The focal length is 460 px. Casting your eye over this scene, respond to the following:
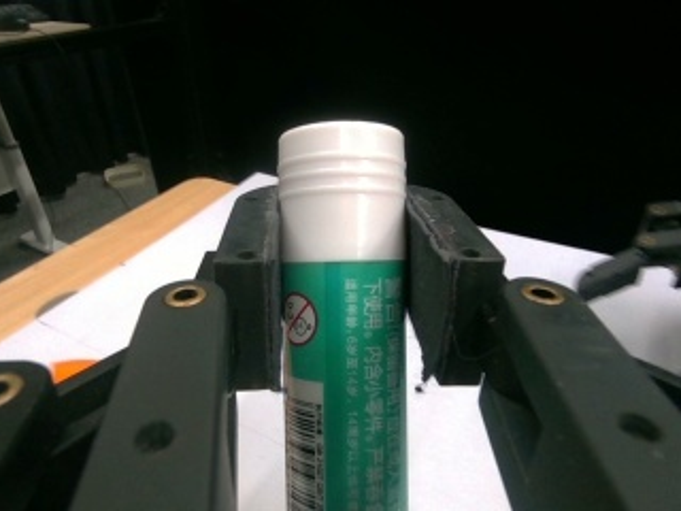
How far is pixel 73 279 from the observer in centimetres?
38.7

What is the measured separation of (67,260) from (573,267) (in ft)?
1.465

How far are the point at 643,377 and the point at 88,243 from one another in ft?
1.550

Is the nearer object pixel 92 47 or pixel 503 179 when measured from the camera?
pixel 503 179

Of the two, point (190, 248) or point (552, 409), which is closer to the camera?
point (552, 409)

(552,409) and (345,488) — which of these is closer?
(552,409)

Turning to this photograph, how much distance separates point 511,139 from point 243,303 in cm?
71.6

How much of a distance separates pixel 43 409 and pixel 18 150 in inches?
66.62

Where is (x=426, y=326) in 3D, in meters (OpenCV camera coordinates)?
(0.016, 0.013, 0.087)

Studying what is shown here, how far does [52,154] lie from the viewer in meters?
1.865

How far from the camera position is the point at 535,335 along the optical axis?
0.206ft

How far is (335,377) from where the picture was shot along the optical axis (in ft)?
0.290

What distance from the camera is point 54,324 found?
1.038ft

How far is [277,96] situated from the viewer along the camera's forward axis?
962mm

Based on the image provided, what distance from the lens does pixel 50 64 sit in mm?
1744

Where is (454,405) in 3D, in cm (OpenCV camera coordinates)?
(6.6, 8.7, 27.2)

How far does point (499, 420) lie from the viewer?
0.238 ft

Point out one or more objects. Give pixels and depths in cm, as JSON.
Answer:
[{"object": "white ribbed cap", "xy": [341, 160], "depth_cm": 8.6}, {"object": "green-and-white tube", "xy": [341, 320], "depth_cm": 8.7}]
